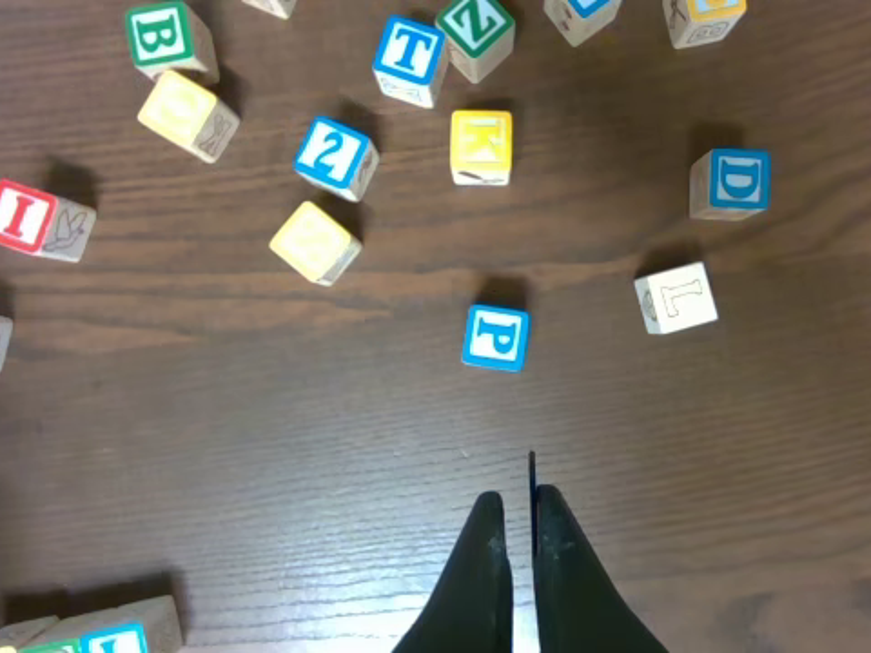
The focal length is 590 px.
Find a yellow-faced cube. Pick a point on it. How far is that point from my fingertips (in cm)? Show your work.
Where the fingertips would meet: pixel (502, 540), depth ≈ 9.5 cm
Yellow-faced cube: pixel (483, 127), depth ≈ 29.5 cm
Ahead = object depth - fingertip depth = 29.5 - 9.5 = 20.0 cm
Right of the fingertips ≈ -1.0 cm
Down from the fingertips ≈ -13.3 cm
Distance = √(ahead² + right² + down²) = √(20.0² + (-1.0)² + (-13.3)²) = 24.0 cm
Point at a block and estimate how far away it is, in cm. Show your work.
Pixel: (185, 115)
Edge pixels: (174, 143), (206, 89)
Size in pixels = √((206 - 174)² + (143 - 89)²) = 63 px
Actual size ≈ 3.2 cm
Distance from the camera = focal length × actual size / size in pixels = 590 × 3.2 / 63 = 30.0 cm
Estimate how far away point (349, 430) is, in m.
0.320
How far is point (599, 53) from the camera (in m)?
0.330
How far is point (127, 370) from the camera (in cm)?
31.6
